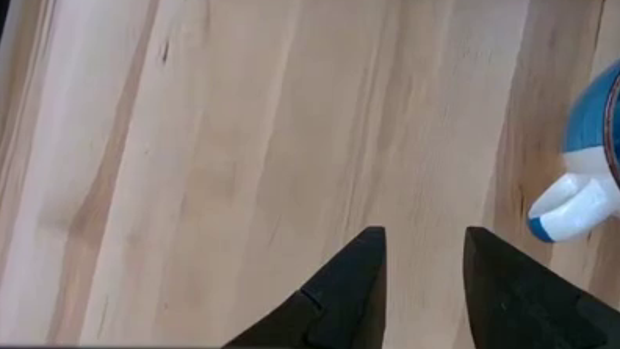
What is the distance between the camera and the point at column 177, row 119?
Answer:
~12.8 inches.
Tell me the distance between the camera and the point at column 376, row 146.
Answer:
~11.8 inches.
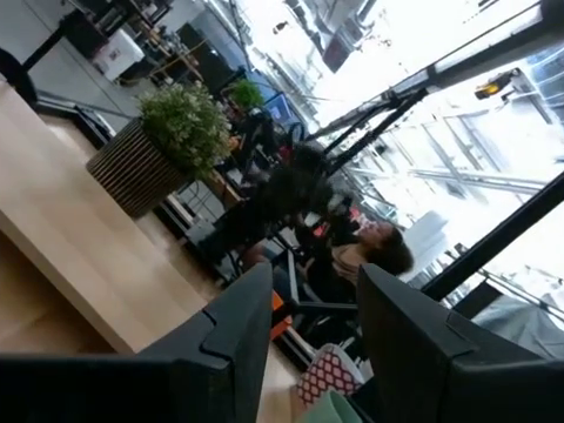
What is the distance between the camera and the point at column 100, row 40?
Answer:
~145.3 inches.
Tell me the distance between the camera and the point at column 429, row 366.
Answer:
~2.6 inches.
